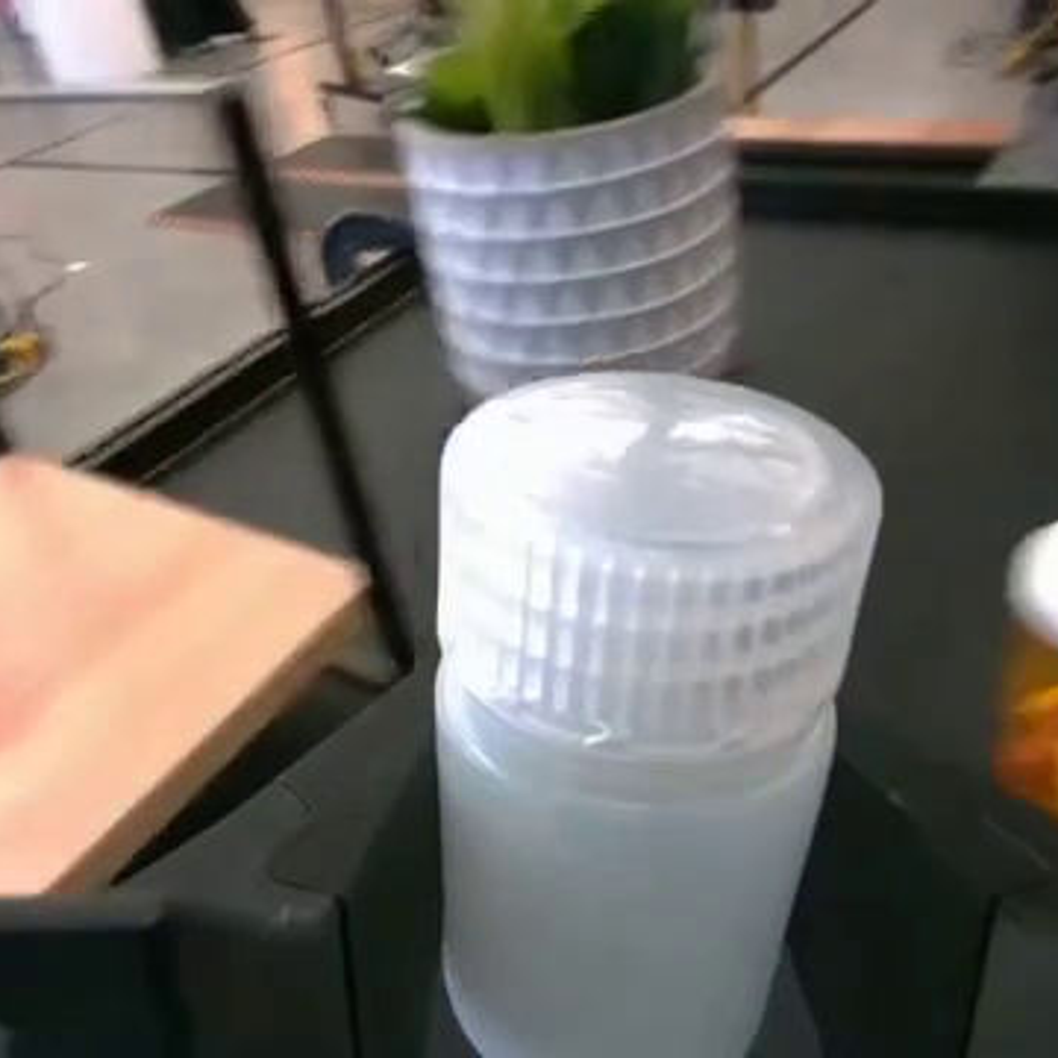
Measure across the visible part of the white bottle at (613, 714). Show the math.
Real size ~ 3.3 cm
Edges: (435, 712), (835, 718)
Size in the image = sqrt((835 - 435)**2 + (718 - 712)**2) = 400 px
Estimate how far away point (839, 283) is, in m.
0.480
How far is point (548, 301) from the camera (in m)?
0.367
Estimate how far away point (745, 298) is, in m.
0.485
